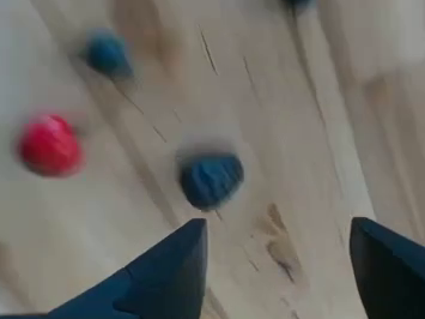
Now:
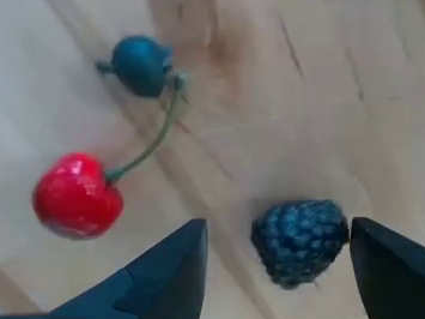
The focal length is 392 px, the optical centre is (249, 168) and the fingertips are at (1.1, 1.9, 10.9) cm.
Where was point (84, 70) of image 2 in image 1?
[58, 57]
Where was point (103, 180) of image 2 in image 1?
[74, 137]
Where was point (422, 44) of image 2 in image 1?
[289, 56]
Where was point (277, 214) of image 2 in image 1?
[198, 168]
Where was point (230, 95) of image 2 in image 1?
[166, 82]
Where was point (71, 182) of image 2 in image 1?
[52, 136]
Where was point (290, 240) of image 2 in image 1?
[208, 185]
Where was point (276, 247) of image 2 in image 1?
[198, 189]
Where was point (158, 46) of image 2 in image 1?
[120, 45]
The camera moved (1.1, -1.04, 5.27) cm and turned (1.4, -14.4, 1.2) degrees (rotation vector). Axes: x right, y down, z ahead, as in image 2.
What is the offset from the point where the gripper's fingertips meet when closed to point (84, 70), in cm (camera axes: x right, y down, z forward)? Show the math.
In image 1: (58, 57)
Lens distortion: small
With the camera's turn undone = (58, 57) rotated by (-1.4, 14.4, -1.2) degrees = (168, 79)
Parallax in x = 168 - 84 = 84 px
Pixels from centre = 168 - 249 = -81 px
Depth = (focal length × move right - pixels from centre × move ahead) / parallax = (392 × 1.1 - (-81) × 5.27) / 84 = (431.2 - (-426.87)) / 84 = 858.07 / 84 = 10.2 cm
Right of the camera = (x - centre x) × depth / focal length = (84 - 249) × 10.2 / 392 = -4.3 cm
Down from the camera = (y - centre y) × depth / focal length = (70 - 168) × 10.2 / 392 = -2.5 cm
Offset = (right, down, depth) - fingertips = (-4.3, -2.5, 10.2) - (1.1, 1.9, 10.9) = (-5.4, -4.4, -0.7) cm
Between the fingers? no
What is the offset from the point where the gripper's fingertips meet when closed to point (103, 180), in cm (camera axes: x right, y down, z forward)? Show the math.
In image 1: (74, 137)
Lens distortion: small
With the camera's turn undone = (74, 137) rotated by (-1.4, 14.4, -1.2) degrees = (182, 151)
Parallax in x = 182 - 103 = 79 px
Pixels from centre = 182 - 249 = -67 px
Depth = (focal length × move right - pixels from centre × move ahead) / parallax = (392 × 1.1 - (-67) × 5.27) / 79 = (431.2 - (-353.09)) / 79 = 784.29 / 79 = 9.9 cm
Right of the camera = (x - centre x) × depth / focal length = (103 - 249) × 9.9 / 392 = -3.7 cm
Down from the camera = (y - centre y) × depth / focal length = (180 - 168) × 9.9 / 392 = 0.3 cm
Offset = (right, down, depth) - fingertips = (-3.7, 0.3, 9.9) - (1.1, 1.9, 10.9) = (-4.8, -1.6, -1.0) cm
Between the fingers? maybe
